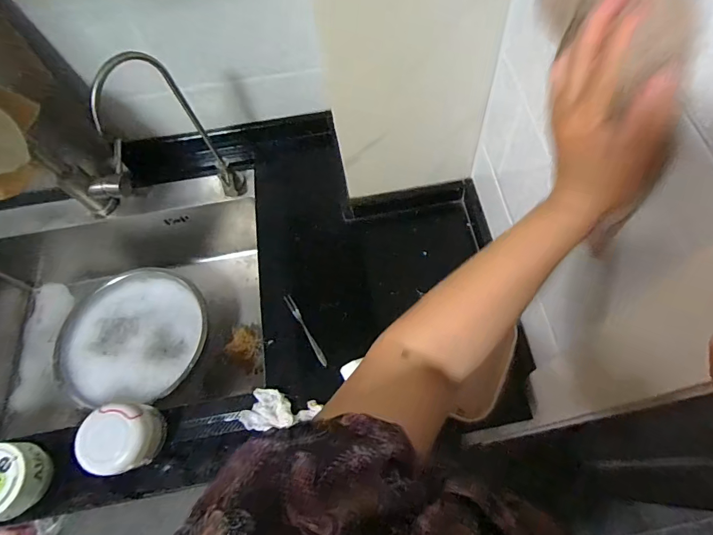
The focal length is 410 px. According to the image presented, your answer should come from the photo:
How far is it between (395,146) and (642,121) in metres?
0.409

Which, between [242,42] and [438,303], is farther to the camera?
[242,42]

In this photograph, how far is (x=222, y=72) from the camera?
712mm

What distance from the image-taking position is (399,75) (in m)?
0.546

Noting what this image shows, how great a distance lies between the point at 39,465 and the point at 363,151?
0.595 meters

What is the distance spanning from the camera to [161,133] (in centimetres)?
82.1

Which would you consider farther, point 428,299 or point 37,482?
point 37,482

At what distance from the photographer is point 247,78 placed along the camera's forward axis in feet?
2.390

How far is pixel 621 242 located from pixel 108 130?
0.780 m

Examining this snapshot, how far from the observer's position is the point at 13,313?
97.5 centimetres

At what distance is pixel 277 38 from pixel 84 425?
2.118ft

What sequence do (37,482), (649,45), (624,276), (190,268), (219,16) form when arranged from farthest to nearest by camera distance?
1. (190,268)
2. (219,16)
3. (37,482)
4. (624,276)
5. (649,45)

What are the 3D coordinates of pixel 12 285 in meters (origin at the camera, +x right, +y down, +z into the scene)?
(-0.718, 0.038, 0.938)

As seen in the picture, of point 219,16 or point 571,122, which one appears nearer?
point 571,122

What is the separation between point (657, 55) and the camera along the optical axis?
0.219m

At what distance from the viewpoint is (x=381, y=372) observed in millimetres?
333

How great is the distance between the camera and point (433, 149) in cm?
63.3

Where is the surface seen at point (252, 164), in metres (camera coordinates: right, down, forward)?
(-0.188, -0.191, 0.785)

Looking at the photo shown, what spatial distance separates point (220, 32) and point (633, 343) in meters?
0.719

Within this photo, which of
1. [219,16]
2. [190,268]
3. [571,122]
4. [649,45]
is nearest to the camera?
[649,45]

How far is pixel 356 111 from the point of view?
0.559 meters

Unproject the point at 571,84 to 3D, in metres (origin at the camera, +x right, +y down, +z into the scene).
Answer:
(0.144, -0.122, 0.262)

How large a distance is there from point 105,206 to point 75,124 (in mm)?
141
